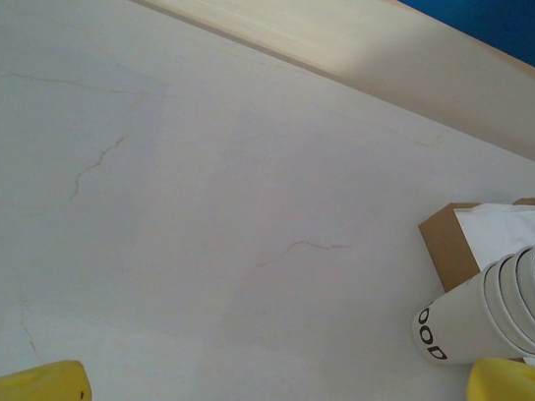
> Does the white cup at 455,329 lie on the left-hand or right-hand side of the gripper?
right
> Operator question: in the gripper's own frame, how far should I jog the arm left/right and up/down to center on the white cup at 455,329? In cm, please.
16.8 cm right / 16.3 cm down
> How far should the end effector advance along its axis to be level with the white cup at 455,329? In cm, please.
around 21.7 cm
